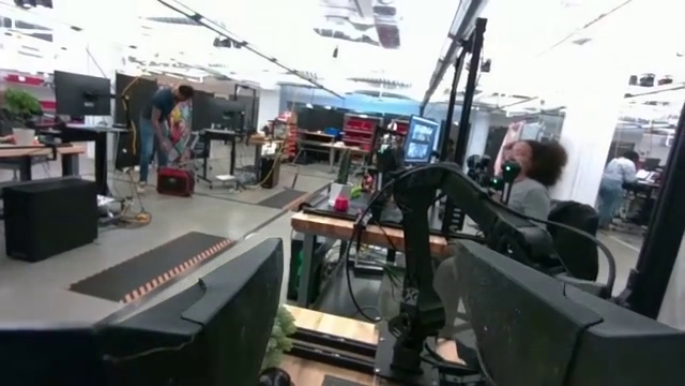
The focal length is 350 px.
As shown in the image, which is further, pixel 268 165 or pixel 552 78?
pixel 268 165

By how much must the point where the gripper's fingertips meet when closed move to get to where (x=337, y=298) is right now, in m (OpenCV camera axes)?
(-0.060, 0.714, 2.361)

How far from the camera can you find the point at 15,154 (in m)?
2.80

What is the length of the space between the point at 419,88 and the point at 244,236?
3.22 m

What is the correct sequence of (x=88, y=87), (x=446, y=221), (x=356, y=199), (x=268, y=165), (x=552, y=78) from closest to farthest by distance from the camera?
(x=446, y=221)
(x=356, y=199)
(x=88, y=87)
(x=552, y=78)
(x=268, y=165)

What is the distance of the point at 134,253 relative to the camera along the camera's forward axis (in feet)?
10.26

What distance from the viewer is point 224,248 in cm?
347.6

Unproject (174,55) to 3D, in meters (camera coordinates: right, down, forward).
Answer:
(-2.636, -2.180, 5.338)

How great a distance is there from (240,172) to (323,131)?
1.61 metres

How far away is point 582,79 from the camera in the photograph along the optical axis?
4.23 m

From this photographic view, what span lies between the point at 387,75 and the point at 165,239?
3666mm

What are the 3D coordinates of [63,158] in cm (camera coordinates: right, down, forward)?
(-276.8, -36.9, 337.1)

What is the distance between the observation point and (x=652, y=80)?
13.577ft

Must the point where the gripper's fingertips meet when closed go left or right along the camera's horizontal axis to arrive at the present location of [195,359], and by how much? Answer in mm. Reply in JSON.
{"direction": "left", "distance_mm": 34}

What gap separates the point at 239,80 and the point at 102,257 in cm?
346.0

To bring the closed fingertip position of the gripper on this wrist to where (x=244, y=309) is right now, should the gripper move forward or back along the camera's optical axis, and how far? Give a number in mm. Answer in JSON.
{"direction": "back", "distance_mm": 36}

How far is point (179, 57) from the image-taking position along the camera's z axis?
5348mm

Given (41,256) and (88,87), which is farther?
(88,87)

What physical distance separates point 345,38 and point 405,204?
16.377 ft

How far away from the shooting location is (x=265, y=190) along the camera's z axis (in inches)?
232.77

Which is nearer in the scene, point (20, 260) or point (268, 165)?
point (20, 260)

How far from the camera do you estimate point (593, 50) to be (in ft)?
13.48

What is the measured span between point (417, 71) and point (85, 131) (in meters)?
4.18

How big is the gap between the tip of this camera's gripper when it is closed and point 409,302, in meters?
0.58

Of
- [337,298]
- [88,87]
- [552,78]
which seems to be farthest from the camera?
[552,78]

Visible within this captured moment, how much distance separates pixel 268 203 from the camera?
5270 mm

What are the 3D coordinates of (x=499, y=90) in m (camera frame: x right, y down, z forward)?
(2.121, -1.439, 4.723)
